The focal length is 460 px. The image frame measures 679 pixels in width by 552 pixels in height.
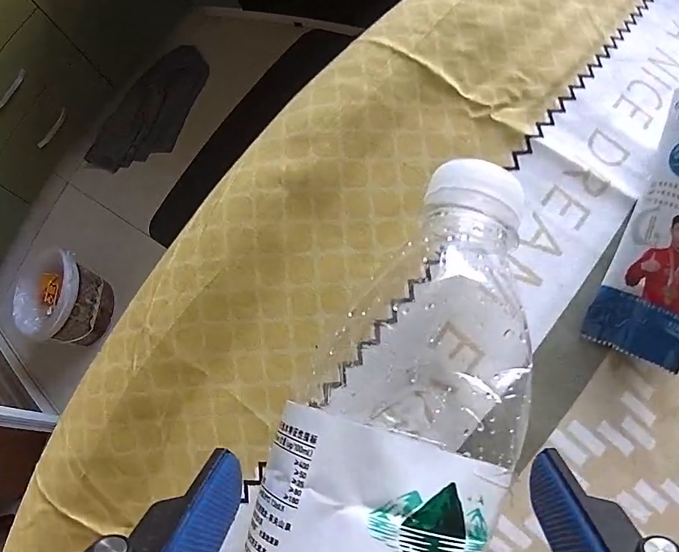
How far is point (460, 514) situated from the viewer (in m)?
0.097

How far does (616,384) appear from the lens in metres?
0.138

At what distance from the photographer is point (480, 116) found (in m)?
0.180

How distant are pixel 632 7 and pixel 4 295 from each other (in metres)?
1.758

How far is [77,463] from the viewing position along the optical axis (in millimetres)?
158

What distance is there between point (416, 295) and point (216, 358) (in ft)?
0.284

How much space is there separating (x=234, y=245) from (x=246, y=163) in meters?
0.034

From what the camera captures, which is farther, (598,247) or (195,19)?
(195,19)

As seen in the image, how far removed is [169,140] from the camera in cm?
129.4

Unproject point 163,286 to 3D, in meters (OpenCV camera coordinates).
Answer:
(-0.068, 0.002, 0.169)

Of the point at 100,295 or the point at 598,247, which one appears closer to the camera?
the point at 598,247

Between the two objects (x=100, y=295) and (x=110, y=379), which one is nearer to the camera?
(x=110, y=379)

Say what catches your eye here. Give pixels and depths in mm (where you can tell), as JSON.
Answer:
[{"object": "tube", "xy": [667, 223], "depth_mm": 130}, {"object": "clear plastic water bottle", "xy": [412, 448]}]

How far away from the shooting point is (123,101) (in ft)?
4.649

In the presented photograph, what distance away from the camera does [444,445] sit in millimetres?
103

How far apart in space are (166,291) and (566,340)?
5.86 inches

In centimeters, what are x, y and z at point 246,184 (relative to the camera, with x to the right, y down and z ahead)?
(-3.6, -3.6, 17.5)

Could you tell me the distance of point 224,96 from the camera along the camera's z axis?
1.285 metres
